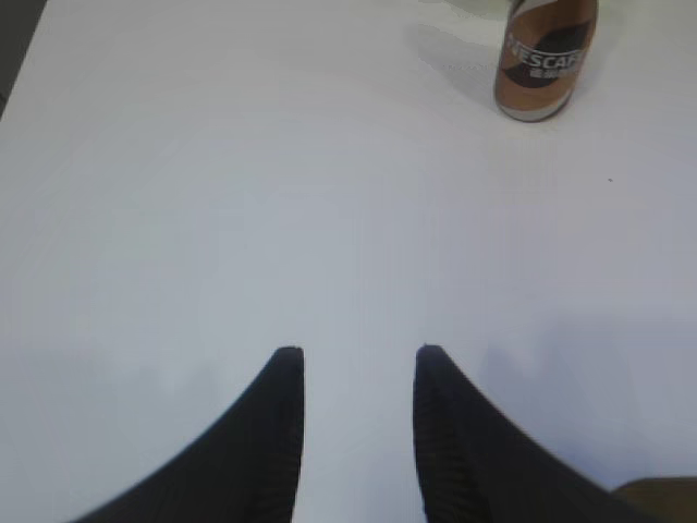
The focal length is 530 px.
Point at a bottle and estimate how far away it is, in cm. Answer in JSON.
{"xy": [548, 37], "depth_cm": 34.9}
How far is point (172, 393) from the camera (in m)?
0.331
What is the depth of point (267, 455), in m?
0.078
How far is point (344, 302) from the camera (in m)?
0.353
